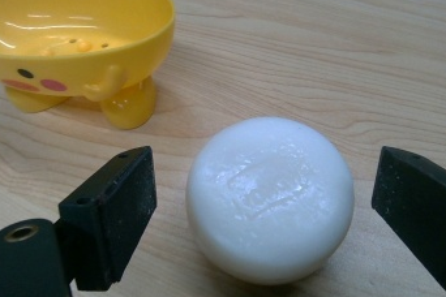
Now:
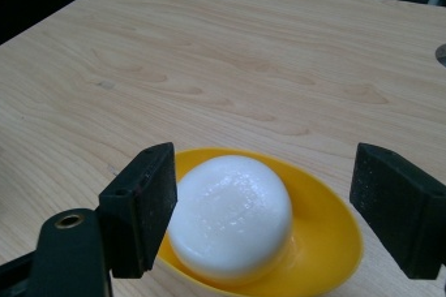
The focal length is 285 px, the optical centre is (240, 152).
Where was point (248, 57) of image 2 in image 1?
out of view
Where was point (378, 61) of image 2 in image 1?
out of view
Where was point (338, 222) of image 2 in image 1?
[159, 14]
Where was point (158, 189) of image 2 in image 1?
on the gripper
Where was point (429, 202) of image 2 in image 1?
on the gripper
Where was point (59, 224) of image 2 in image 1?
on the gripper
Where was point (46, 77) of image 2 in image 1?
out of view
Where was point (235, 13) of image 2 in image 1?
out of view
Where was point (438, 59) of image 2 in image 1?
out of view
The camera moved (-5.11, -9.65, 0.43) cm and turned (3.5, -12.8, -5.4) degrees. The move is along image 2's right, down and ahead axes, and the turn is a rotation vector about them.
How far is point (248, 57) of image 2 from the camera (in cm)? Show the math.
In image 1: out of view, so can't triangulate
Estimated depth ≈ 31.2 cm
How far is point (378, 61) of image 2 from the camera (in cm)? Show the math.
In image 1: out of view, so can't triangulate
Estimated depth ≈ 28.2 cm
